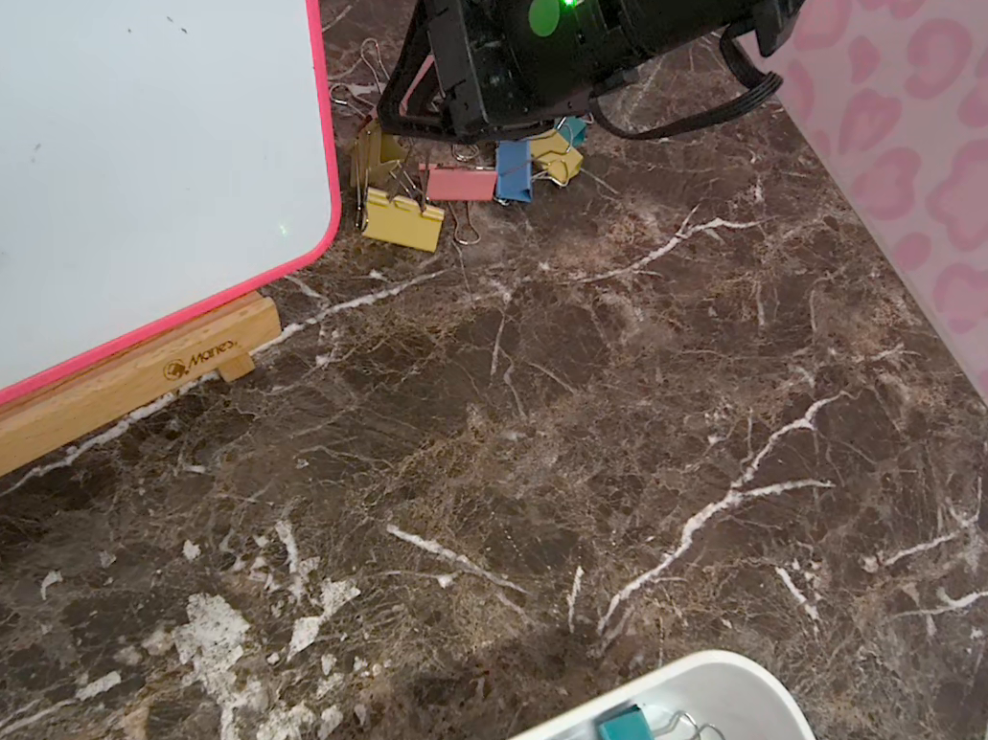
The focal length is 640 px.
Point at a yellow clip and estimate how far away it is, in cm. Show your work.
Pixel: (403, 223)
Edge pixels: (366, 210), (440, 232)
Span in the image = sqrt((440 - 366)^2 + (232 - 210)^2) = 77 px
Physical span: about 4.9 cm
Distance = focal length * physical span / span in the image = 640 * 4.9 / 77 = 40.7 cm
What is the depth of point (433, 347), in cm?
40.5
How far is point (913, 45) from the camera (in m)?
0.594
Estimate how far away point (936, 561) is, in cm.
46.6
